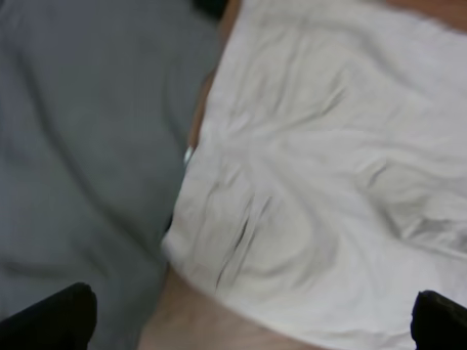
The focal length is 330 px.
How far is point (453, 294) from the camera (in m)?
0.491
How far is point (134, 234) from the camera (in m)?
0.404
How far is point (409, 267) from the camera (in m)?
0.487
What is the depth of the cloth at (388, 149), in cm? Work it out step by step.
Real span: about 52.6 cm
Edge pixels: (323, 346), (432, 21)
Span in pixels = sqrt((432 - 323)^2 + (346 - 21)^2) = 343 px
Distance from the camera = focal length * real span / span in pixels = 330 * 52.6 / 343 = 50.6 cm
